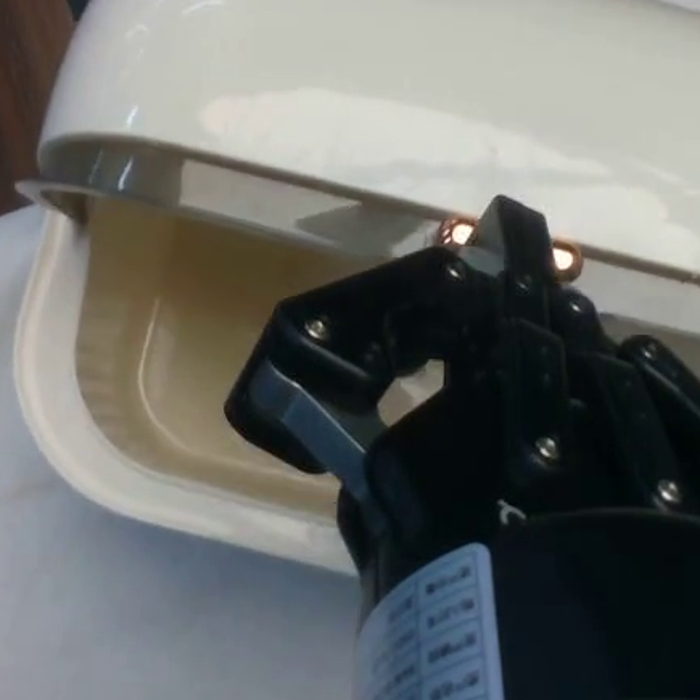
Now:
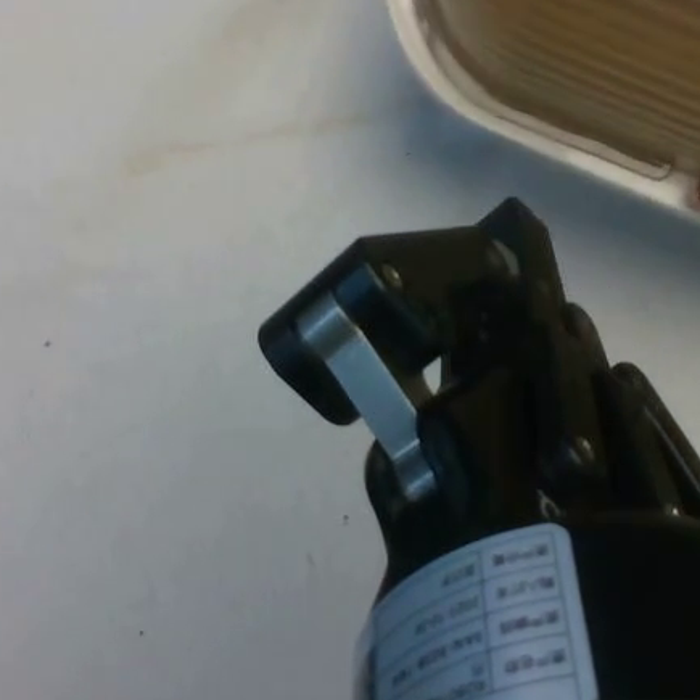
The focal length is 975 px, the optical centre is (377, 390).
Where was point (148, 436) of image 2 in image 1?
out of view
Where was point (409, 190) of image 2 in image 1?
[114, 544]
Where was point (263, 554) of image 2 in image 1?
out of view
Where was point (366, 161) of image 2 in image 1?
[66, 522]
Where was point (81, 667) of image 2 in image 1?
out of view
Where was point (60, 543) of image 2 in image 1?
out of view
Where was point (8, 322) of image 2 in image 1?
out of view
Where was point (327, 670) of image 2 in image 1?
out of view
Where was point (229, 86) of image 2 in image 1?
out of view
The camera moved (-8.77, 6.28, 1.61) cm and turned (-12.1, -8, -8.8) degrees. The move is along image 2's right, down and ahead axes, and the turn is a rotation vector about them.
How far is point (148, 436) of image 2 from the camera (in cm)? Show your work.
Same point in image 1: out of view, so can't triangulate
Estimated depth: about 58.2 cm
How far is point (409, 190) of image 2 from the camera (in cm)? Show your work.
Same point in image 1: (114, 544)
Lens distortion: small
With the camera's turn undone = (114, 544) rotated by (12.1, 8, 8.8) degrees = (253, 306)
Shift in x = 253 - 409 = -156 px
Pixels from centre = 253 - 377 = -124 px
Depth = (focal length * move right - pixels from centre * move ahead) / shift = (975 * (-8.77) - (-124) * 1.61) / (-156) = (-8550.75 - (-199.64)) / (-156) = -8351.11 / (-156) = 53.5 cm
